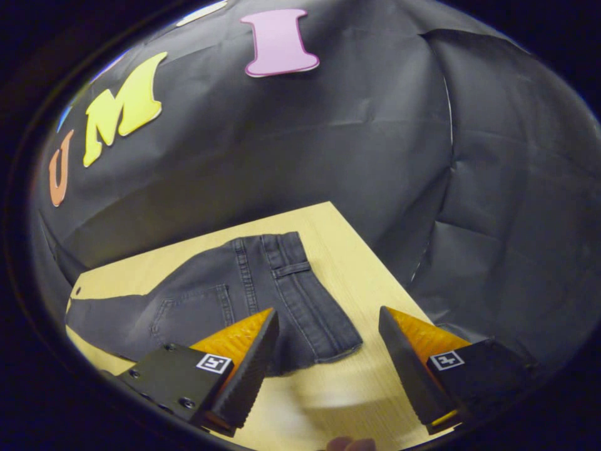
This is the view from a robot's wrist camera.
Q1. Can you tell how far pixel (343, 97) is from the camera (cm)? Just the number.
A1. 38.5

Q2. Where in the image can you see the waist?
A2. (325, 326)

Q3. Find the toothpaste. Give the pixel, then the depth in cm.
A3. Toothpaste not visible.

